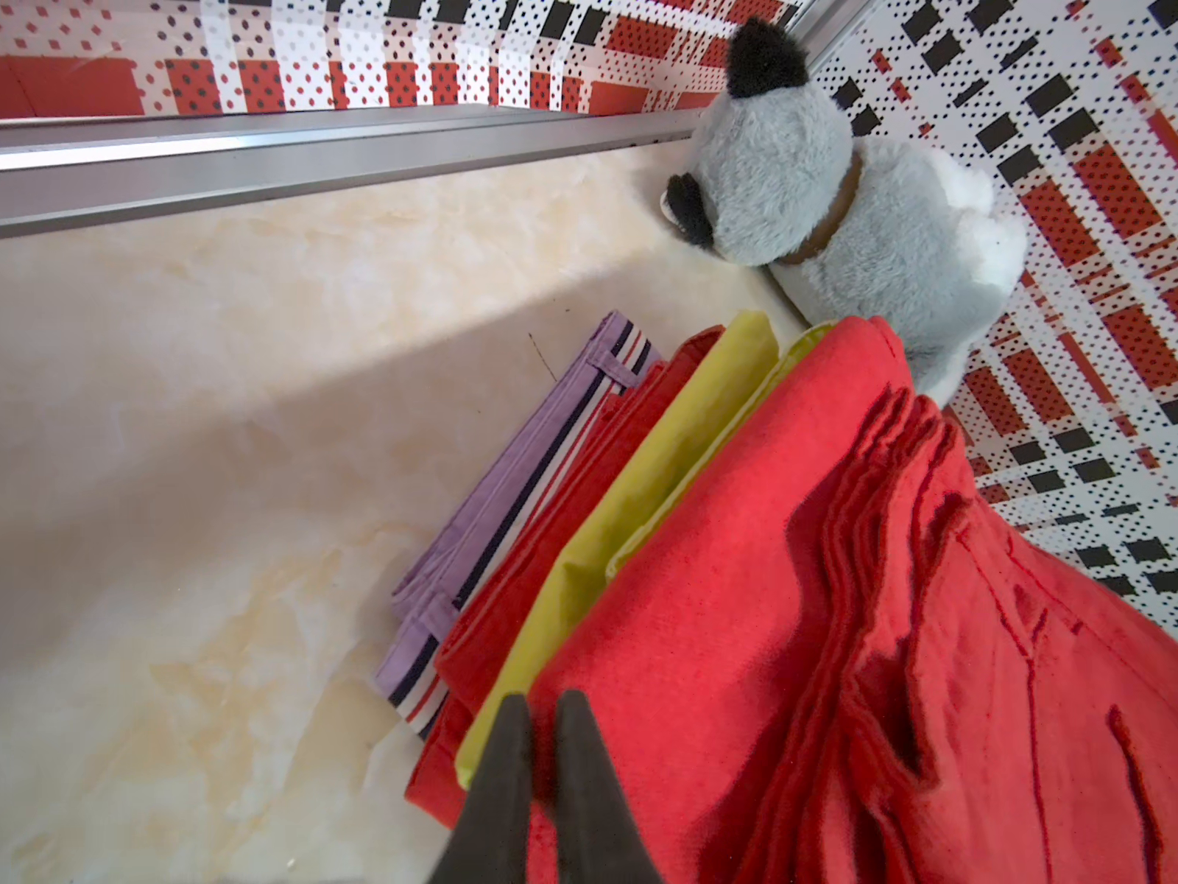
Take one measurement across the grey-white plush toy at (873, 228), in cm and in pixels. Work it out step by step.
Actual size ~ 22.9 cm
Endpoints: (704, 114), (1000, 314)
Apparent size = sqrt((1000 - 704)**2 + (314 - 114)**2) = 357 px
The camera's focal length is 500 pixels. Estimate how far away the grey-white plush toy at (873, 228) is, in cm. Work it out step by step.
Distance = focal length * actual size / apparent size = 500 * 22.9 / 357 = 32.1 cm
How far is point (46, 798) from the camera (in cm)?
13.2
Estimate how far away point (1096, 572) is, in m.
0.474
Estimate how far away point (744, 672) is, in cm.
13.5
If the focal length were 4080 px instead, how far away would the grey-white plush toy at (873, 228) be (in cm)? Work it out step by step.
Distance = focal length * actual size / apparent size = 4080 * 22.9 / 357 = 261.7 cm
